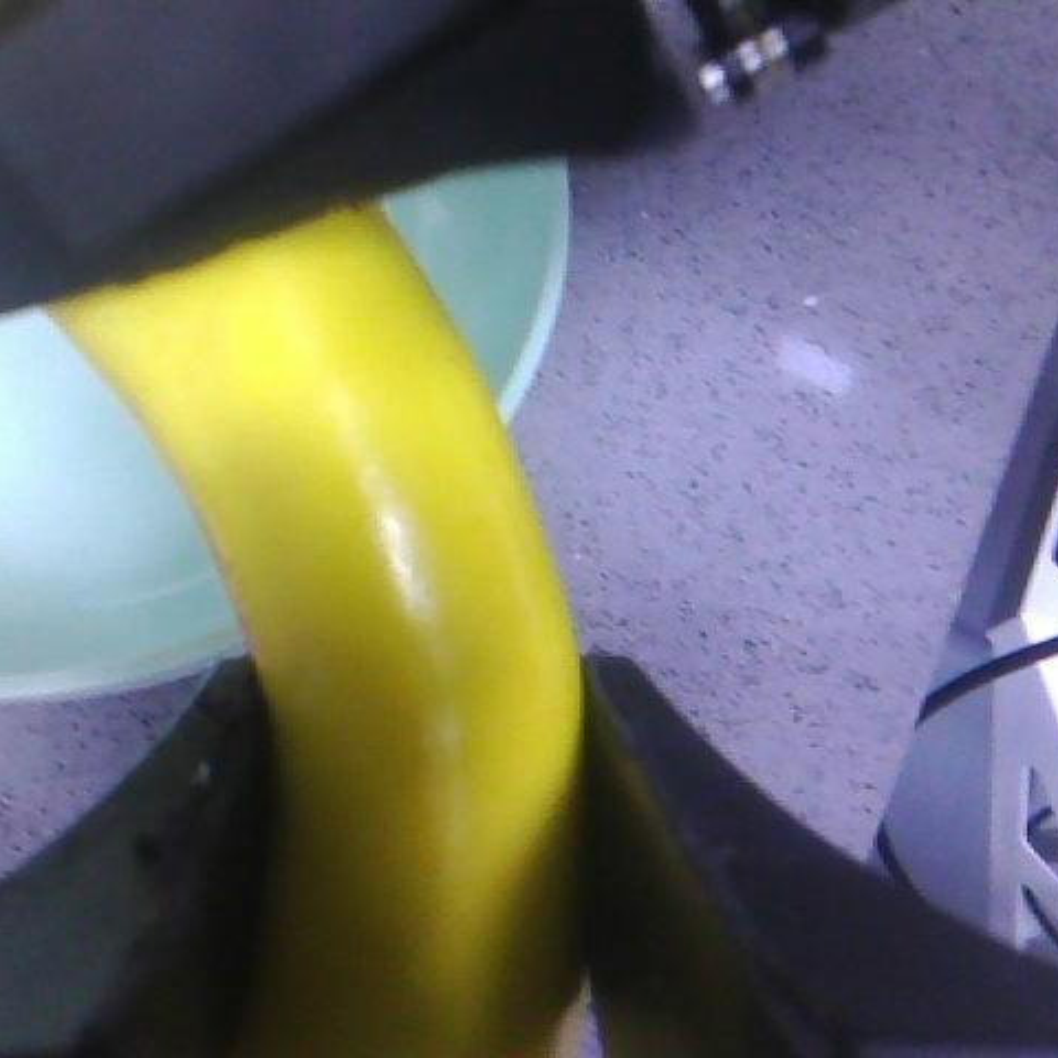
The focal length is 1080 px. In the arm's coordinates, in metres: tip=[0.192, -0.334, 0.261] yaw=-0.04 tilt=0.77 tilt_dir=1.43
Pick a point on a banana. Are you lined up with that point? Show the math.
Banana: pixel (378, 554)
Spot straight below the gripper: (330, 875)
Error right in the image ≈ -0.008 m (measured in the arm's xy plane; from this camera angle, the point appears right of the landing spot)
Error up in the image ≈ 0.016 m
Image right, in the arm's axes = (cos(yaw), sin(yaw)) = (cos(-0.04), sin(-0.04)) = (0.999, -0.040)
Image up, in the arm's axes = (-sin(yaw), cos(yaw)) = (0.040, 0.999)
Move = error right × image right + error up × image up = -0.008 × (0.999, -0.040) + 0.016 × (0.040, 0.999) = (-0.007, 0.016) m
Target = tip + move = (0.192, -0.334) + (-0.007, 0.016) = (0.185, -0.318) m
Length of the move = √((-0.007)² + 0.016²) = 0.017 m
Lined up (within 0.02 m)? 0.017 < 0.02, so yes
